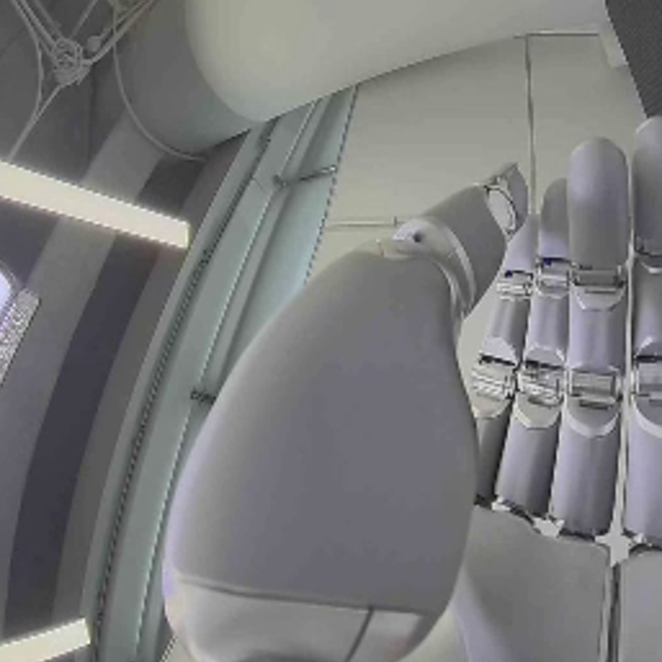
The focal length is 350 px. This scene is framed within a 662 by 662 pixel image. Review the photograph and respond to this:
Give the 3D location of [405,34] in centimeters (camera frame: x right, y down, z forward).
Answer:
(21.6, -81.9, 101.9)

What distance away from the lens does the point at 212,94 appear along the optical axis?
4.930ft

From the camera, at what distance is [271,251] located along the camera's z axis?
2159 mm

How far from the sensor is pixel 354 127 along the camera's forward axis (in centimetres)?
150.3

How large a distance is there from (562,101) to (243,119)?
4.791 ft

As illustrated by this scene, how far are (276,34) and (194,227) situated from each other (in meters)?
0.966

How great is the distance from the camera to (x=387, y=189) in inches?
50.16

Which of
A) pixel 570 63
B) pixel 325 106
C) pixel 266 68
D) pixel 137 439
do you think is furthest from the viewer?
pixel 325 106

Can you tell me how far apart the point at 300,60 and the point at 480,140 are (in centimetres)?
75.4

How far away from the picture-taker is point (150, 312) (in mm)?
1759

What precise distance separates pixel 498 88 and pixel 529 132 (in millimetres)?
245

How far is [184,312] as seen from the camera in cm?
192.0

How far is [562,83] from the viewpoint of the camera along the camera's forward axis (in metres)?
0.952

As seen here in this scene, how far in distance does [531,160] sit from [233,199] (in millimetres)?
1731

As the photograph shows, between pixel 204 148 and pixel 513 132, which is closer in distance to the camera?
pixel 513 132

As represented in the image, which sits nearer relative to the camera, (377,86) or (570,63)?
(570,63)

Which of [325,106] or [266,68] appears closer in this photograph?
[266,68]

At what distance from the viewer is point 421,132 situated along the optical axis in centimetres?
126.3

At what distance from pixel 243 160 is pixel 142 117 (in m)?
0.633

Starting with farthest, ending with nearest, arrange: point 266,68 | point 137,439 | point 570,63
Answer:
point 137,439, point 266,68, point 570,63

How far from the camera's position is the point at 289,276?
6.541ft

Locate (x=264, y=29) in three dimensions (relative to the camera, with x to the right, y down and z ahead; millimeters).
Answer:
(-312, -918, 1182)

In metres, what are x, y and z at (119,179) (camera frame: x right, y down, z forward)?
(-1.151, -0.603, 1.675)
